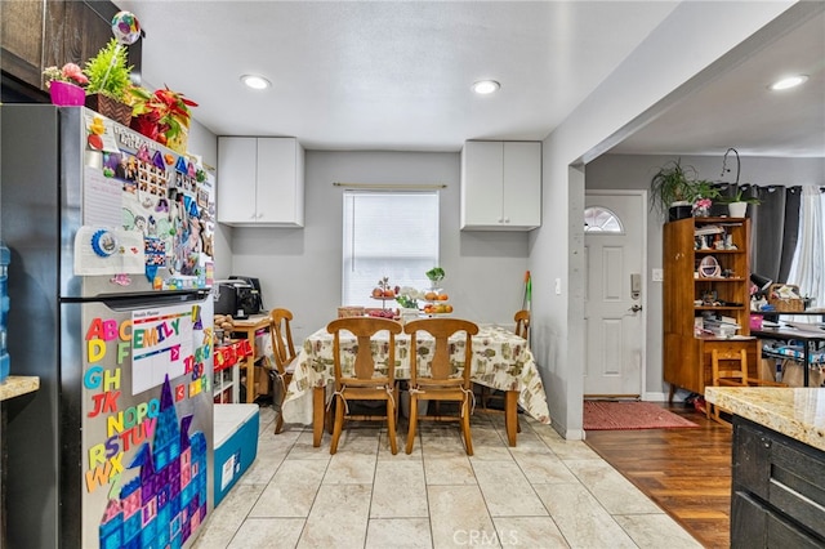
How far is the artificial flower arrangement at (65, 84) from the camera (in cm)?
119.8
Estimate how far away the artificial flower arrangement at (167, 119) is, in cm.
150.6
